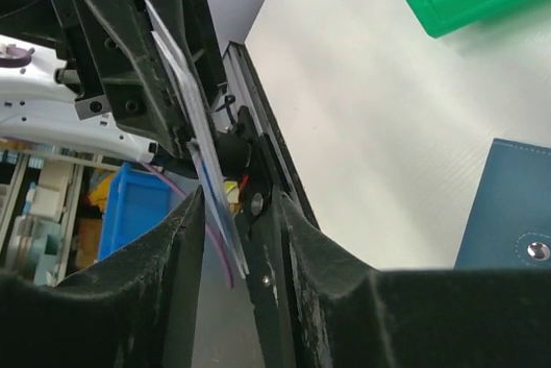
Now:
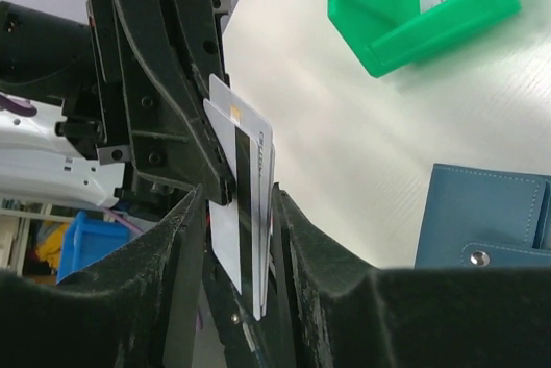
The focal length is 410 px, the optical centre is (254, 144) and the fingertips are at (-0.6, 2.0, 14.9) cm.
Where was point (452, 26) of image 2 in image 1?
out of view
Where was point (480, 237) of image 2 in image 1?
[542, 226]
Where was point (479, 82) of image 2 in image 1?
out of view
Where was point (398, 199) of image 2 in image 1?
[449, 175]
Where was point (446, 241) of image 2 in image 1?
[499, 229]
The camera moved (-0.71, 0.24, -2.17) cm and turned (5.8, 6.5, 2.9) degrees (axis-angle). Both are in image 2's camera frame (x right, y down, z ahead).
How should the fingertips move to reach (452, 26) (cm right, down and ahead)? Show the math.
In image 1: out of view, so can't triangulate
Depth ~ 28.2 cm
Right of the camera = (x - centre x) * depth / focal length = (452 - 254) * 28.2 / 410 = 13.6 cm
Down from the camera = (y - centre y) * depth / focal length = (26 - 144) * 28.2 / 410 = -8.1 cm
From the fingertips = (right, down, depth) - fingertips = (13.6, -8.1, 28.2) - (-0.6, 2.0, 14.9) = (14.2, -10.1, 13.3) cm
Is that point where the fingertips would close? no
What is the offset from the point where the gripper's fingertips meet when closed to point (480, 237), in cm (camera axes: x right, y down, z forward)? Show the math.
In image 1: (542, 226)
Lens distortion: small
Without the rotation = (542, 226) rotated by (-5.8, -6.5, -2.9) degrees = (487, 250)
Parallax in y = 250 - 237 = 13 px
Pixels from centre = 250 - 144 = 106 px
Depth = (focal length * move down - pixels from centre * move ahead) / parallax = (410 * 0.24 - 106 * (-2.17)) / 13 = (98.4 - (-230.02)) / 13 = 328.42 / 13 = 25.3 cm
Right of the camera = (x - centre x) * depth / focal length = (480 - 254) * 25.3 / 410 = 13.9 cm
Down from the camera = (y - centre y) * depth / focal length = (237 - 144) * 25.3 / 410 = 5.7 cm
From the fingertips = (right, down, depth) - fingertips = (13.9, 5.7, 25.3) - (-0.6, 2.0, 14.9) = (14.5, 3.7, 10.4) cm
Is that point where the fingertips would close? no
